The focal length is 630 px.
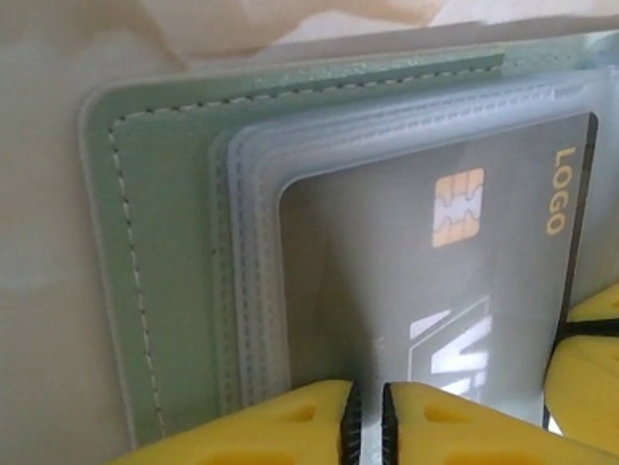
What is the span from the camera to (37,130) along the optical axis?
68mm

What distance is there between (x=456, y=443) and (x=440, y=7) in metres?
0.06

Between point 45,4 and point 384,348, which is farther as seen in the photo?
point 384,348

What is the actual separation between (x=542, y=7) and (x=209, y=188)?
0.193 feet

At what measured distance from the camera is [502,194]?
94mm

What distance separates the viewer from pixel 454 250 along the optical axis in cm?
9.4

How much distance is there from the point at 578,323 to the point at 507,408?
2.0cm

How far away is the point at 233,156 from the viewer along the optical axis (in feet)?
0.25

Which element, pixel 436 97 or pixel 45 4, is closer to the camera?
pixel 45 4

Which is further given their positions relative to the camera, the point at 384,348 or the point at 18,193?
the point at 384,348

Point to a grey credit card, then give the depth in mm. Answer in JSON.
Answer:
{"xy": [473, 271], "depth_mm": 97}

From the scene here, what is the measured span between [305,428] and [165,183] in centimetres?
3.3

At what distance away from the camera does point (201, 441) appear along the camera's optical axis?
7.4cm

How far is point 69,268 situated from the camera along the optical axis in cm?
7.7

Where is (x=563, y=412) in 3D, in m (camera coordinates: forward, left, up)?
(0.113, -0.046, -0.033)

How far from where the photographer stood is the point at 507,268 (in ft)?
0.33

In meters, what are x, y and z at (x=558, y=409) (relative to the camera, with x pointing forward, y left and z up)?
(0.114, -0.045, -0.032)

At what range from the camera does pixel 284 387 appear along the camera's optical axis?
9.1 centimetres
